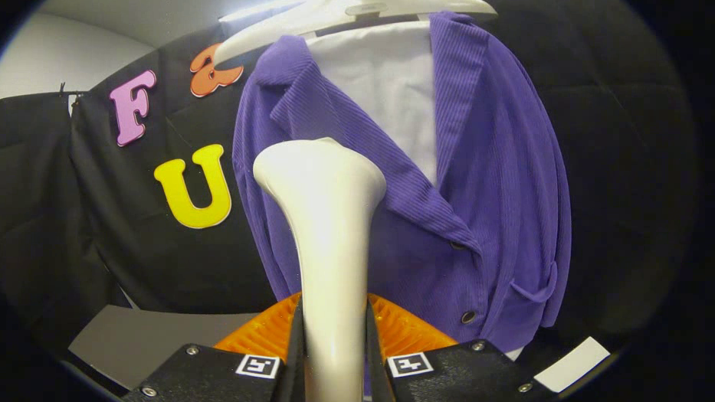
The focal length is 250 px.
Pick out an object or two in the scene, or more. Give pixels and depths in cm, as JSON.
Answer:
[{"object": "garment steamer", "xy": [325, 238], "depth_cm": 12.1}]

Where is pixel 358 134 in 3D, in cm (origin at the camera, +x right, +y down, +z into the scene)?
(0.1, -6.4, 20.3)

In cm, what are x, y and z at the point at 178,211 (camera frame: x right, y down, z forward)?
(-64.2, 5.5, 74.0)

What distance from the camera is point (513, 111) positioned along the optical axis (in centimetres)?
20.1

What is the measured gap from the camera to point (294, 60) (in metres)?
0.188

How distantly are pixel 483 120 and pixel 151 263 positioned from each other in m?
1.134

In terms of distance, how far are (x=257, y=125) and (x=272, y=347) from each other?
8.34 inches

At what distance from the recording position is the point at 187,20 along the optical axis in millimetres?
1353

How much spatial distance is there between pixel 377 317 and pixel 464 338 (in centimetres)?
23.7

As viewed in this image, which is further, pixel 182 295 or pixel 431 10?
pixel 182 295

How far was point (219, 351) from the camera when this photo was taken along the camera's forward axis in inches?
2.44

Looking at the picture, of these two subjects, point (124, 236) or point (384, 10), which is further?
point (124, 236)

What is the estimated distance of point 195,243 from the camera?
2.511 feet

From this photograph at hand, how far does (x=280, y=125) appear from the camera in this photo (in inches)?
7.97

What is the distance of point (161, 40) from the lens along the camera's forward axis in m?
1.453

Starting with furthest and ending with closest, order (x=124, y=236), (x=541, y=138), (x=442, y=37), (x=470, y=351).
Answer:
(x=124, y=236), (x=541, y=138), (x=442, y=37), (x=470, y=351)

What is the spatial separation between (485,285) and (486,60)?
0.886 feet

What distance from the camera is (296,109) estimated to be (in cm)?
19.1
